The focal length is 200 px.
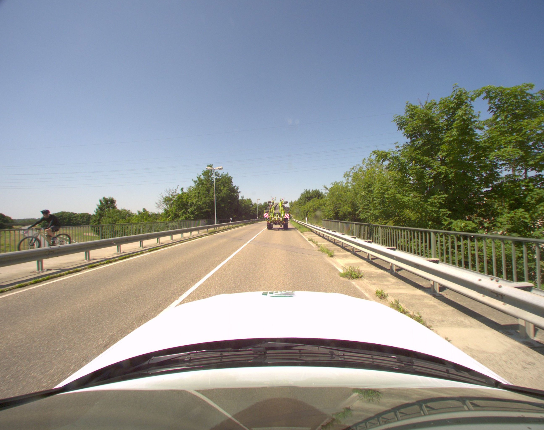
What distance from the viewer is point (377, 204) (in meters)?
7.77

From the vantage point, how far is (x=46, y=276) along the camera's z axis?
4934mm

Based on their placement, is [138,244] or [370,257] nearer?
[370,257]

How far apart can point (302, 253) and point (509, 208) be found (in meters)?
7.09

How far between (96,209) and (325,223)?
61.8 meters

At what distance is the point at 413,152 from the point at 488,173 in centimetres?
297

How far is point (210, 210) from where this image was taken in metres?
33.1

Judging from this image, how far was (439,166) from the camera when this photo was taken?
664cm

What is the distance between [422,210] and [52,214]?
14461mm

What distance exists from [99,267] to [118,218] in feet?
161

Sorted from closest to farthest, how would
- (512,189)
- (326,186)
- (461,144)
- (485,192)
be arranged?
(461,144) < (512,189) < (485,192) < (326,186)

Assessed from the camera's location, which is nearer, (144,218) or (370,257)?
(370,257)

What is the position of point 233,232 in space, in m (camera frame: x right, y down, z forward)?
(-3.87, 1.71, 18.54)

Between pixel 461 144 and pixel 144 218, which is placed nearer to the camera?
pixel 461 144

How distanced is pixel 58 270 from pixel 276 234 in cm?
1288

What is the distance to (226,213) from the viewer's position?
42.4 m

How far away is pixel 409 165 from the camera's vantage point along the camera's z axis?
697 centimetres

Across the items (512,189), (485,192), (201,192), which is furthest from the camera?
(201,192)

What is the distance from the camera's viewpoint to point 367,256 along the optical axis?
6.38 m

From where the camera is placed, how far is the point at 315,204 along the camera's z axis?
3240 centimetres

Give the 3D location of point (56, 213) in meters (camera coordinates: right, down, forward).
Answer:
(-9.62, -0.04, 8.91)

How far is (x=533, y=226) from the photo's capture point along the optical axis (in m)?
5.96

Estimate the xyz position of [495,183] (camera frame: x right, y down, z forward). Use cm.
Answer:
(824, -112, 762)
